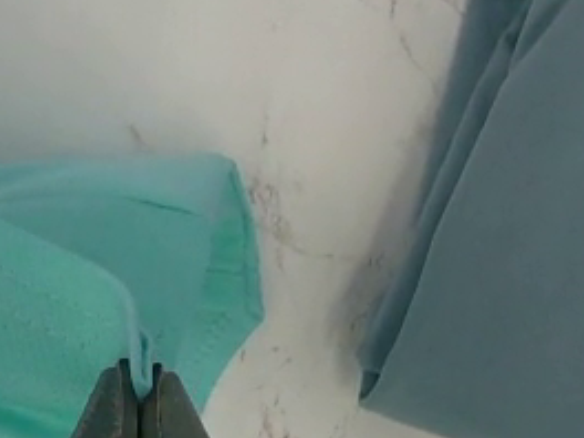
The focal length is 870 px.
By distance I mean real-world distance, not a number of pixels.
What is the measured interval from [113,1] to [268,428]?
166 millimetres

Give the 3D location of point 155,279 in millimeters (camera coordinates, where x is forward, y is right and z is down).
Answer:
(288, -46, 21)

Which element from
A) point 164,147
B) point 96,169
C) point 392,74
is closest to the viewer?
point 96,169

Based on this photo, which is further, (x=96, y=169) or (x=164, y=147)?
(x=164, y=147)

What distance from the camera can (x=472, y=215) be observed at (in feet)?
1.000

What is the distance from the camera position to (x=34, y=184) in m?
0.282

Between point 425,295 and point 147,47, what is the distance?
0.438 feet

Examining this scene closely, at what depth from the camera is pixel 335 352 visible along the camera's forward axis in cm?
32.8

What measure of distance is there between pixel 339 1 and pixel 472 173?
0.091 meters

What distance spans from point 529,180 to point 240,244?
100 millimetres

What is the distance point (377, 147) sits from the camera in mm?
347

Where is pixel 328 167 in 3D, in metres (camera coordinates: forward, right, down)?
(0.338, 0.013, -0.019)

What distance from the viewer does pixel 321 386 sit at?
32.4 centimetres

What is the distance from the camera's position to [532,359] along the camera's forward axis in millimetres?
292

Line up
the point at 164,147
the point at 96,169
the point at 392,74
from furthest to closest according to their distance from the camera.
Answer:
the point at 392,74, the point at 164,147, the point at 96,169

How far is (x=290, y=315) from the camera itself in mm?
324

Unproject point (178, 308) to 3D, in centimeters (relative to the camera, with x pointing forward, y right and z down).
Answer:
(29.3, -3.9, 3.1)

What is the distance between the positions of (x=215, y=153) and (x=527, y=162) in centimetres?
10.7

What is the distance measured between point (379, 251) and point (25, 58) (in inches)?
5.92

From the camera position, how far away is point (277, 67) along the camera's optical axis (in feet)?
1.105

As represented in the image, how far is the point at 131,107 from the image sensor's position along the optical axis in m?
0.313

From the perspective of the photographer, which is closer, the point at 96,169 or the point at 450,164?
the point at 96,169
